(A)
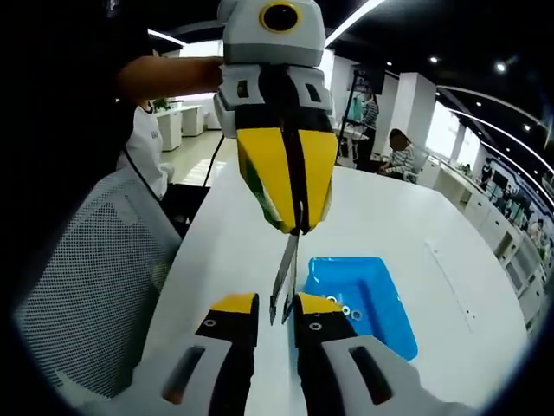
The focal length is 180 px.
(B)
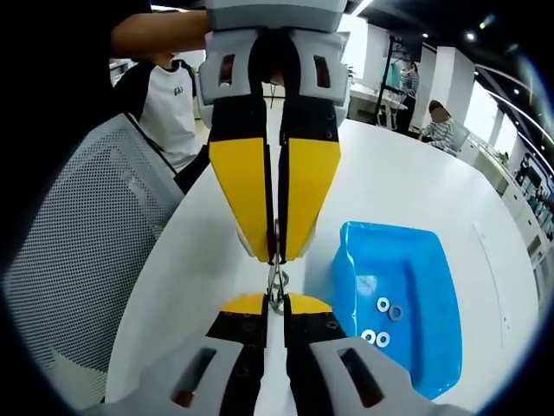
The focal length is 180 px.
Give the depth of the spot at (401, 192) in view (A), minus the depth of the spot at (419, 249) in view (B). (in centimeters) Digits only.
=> 47.3
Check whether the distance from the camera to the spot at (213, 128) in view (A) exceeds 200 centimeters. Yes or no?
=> Yes.
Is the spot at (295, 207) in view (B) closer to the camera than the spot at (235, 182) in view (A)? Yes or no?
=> Yes.
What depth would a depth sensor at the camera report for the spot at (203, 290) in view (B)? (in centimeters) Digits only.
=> 15.5
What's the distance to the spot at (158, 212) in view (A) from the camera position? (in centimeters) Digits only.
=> 25.5
